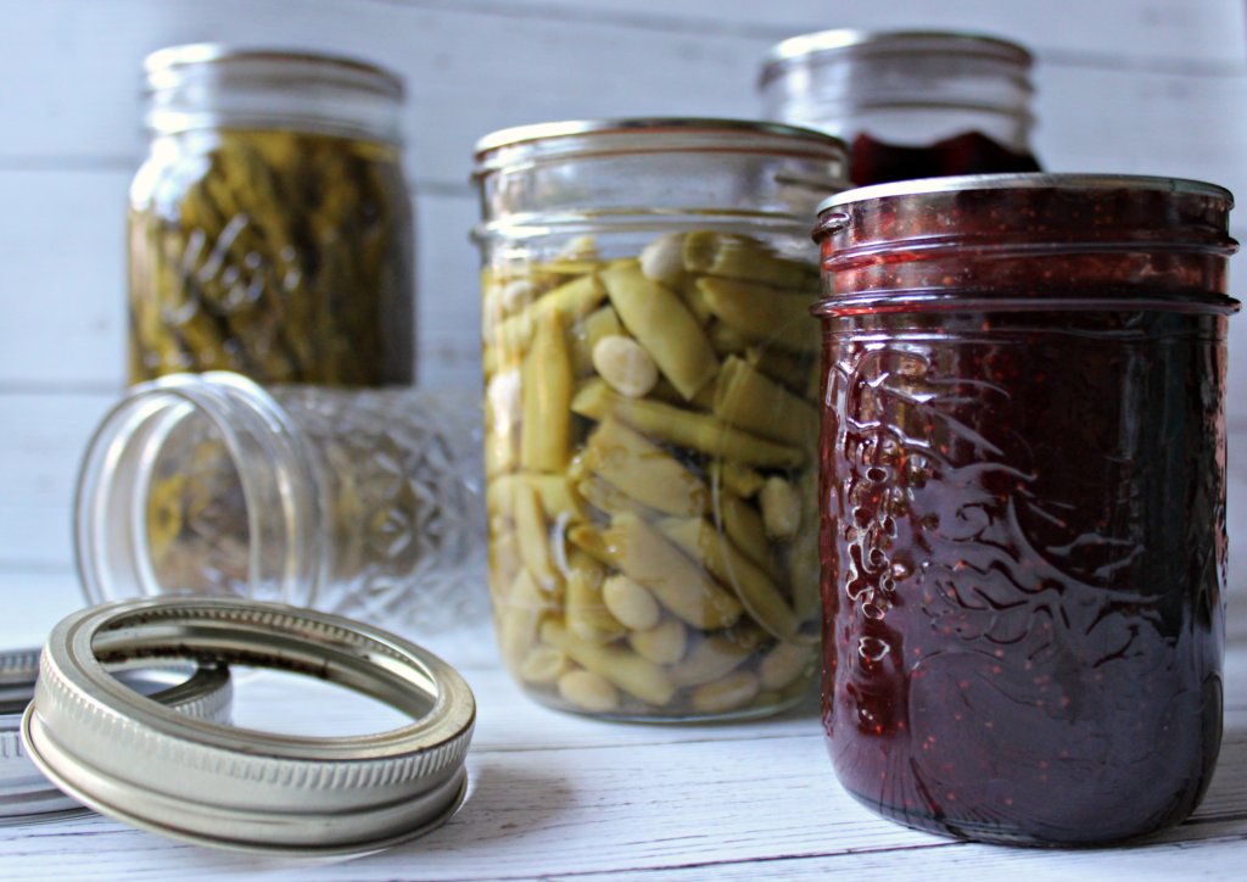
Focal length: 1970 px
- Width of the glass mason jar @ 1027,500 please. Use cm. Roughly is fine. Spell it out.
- eight centimetres
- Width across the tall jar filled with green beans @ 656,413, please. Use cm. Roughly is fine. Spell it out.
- eight centimetres
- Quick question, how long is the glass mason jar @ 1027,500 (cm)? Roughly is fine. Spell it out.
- thirteen centimetres
